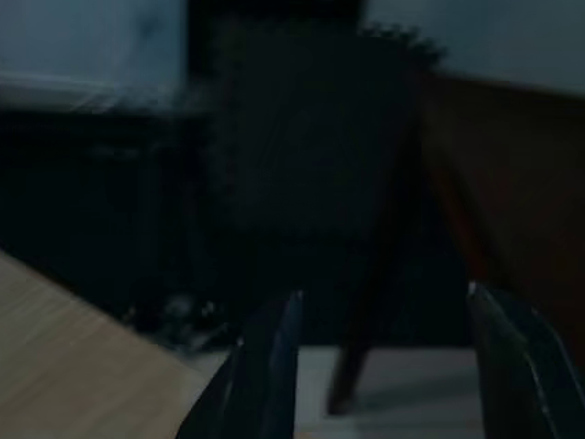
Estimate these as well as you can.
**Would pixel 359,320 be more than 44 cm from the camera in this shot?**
Yes.

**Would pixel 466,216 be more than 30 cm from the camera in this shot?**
Yes.

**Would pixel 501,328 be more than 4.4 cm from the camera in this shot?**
Yes.

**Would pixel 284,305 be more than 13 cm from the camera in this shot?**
No.

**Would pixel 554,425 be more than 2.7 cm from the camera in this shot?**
Yes.

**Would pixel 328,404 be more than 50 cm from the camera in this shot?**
Yes.

